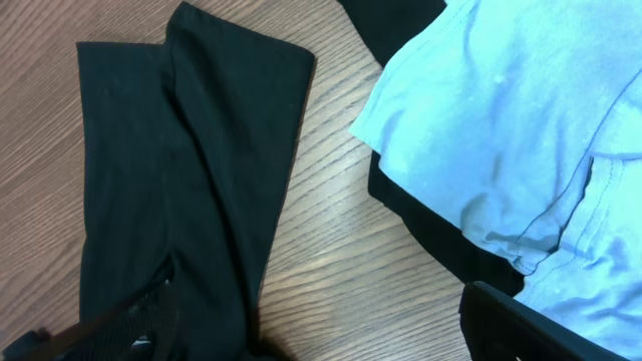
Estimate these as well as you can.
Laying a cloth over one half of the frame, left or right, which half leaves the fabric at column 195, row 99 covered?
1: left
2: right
1
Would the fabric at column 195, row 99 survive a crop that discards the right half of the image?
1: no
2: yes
2
